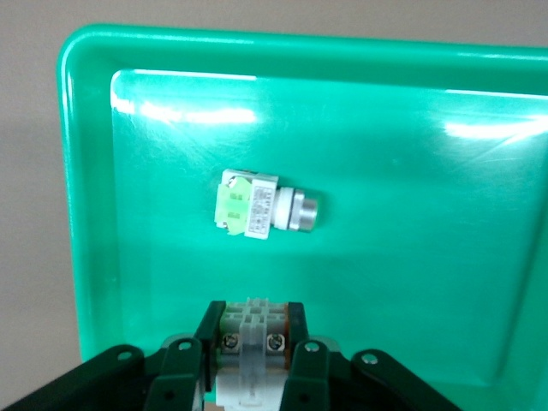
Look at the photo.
Query: What is the depth value of point column 281, row 349 in millimetres?
Result: About 133 millimetres
Query: Find the depth of point column 304, row 138. I need it in millimetres.
Result: About 219 millimetres
Query: Figure out whether point column 12, row 276 or the whitish button at column 250, row 342 is nearer the camera.
Result: The whitish button at column 250, row 342
Query: What's the distance to point column 145, row 375 from the camera position in millimetres?
Result: About 108 millimetres
Query: Along the viewing direction, how far away is point column 515, row 215 in millimetres?
Result: About 222 millimetres
